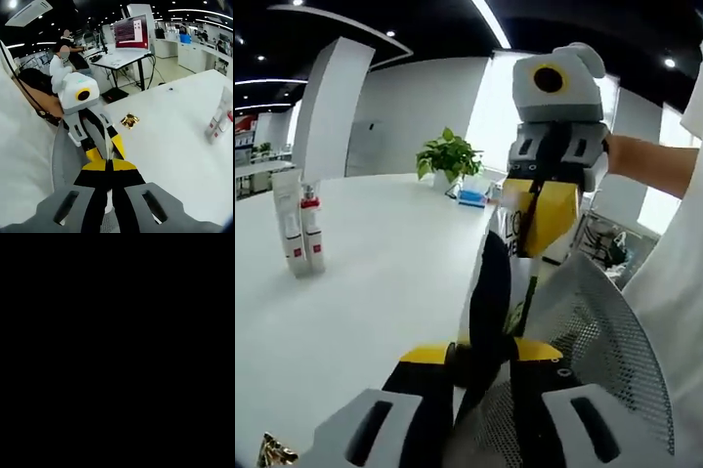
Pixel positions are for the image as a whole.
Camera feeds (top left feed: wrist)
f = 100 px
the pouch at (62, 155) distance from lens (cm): 19.0
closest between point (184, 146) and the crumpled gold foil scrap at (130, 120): point (184, 146)
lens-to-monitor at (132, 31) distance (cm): 46.6
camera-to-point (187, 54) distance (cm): 186.5
